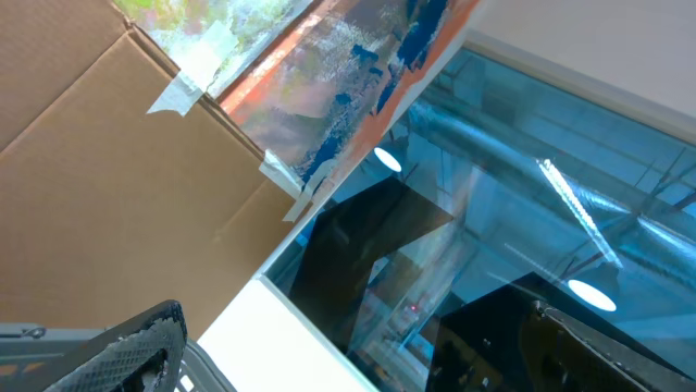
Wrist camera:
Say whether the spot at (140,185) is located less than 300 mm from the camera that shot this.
No.
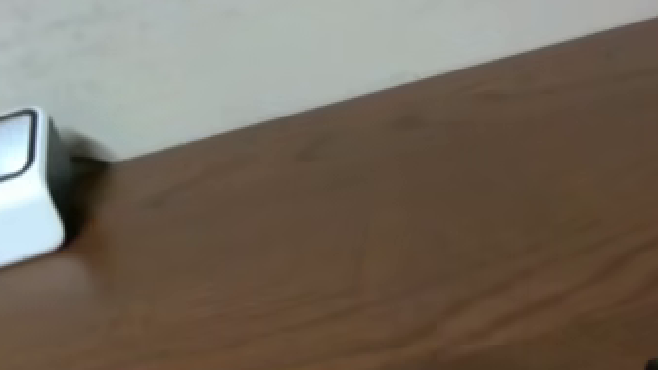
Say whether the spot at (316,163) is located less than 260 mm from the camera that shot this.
No.
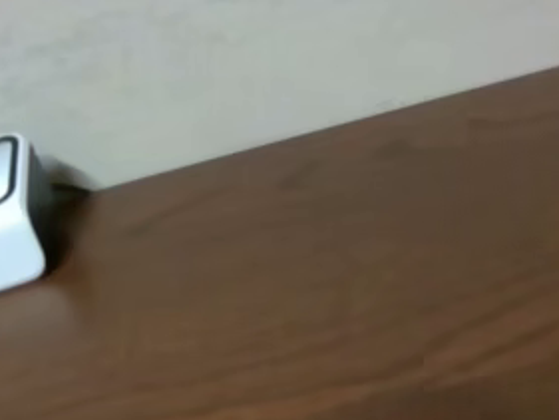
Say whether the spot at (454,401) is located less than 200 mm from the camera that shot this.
No.
